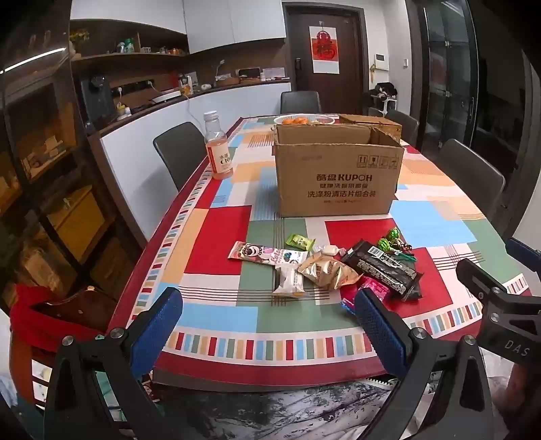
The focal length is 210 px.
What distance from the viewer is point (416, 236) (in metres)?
0.330

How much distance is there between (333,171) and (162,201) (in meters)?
1.169

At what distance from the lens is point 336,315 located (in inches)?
9.67

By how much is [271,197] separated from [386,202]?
254mm

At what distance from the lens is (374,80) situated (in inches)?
69.95

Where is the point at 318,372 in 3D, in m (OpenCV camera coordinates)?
(0.057, 0.163, 0.194)

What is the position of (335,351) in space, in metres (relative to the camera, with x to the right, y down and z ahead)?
(0.081, 0.145, 0.209)

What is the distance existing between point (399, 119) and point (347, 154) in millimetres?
933

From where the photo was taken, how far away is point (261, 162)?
2.064 feet

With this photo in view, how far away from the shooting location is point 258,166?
0.608 m

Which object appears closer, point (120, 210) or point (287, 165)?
point (287, 165)

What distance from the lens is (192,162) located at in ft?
3.229

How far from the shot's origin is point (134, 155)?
0.906 meters

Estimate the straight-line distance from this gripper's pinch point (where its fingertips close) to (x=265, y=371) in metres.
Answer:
0.148

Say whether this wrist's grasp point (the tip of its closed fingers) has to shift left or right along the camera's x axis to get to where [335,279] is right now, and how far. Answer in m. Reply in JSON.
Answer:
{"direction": "right", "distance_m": 0.086}

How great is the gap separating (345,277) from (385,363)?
0.656 feet

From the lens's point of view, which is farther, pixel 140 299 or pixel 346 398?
pixel 140 299

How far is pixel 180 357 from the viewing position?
0.711 ft

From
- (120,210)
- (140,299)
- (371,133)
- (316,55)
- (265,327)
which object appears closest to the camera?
(265,327)

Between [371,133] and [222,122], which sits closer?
[371,133]

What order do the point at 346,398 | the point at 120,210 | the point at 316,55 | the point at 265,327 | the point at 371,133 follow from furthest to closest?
the point at 316,55 → the point at 120,210 → the point at 371,133 → the point at 265,327 → the point at 346,398

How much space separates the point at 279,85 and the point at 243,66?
547mm

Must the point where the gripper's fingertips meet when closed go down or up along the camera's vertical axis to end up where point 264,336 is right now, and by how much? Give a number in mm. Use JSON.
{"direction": "down", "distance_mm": 99}

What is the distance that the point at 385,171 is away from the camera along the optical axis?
1.037 ft

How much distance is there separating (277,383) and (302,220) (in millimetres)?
288

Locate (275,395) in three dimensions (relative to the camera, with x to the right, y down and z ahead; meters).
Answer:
(0.008, 0.184, 0.178)

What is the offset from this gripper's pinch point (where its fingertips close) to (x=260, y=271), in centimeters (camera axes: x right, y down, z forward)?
(-1.1, 2.9, 18.7)
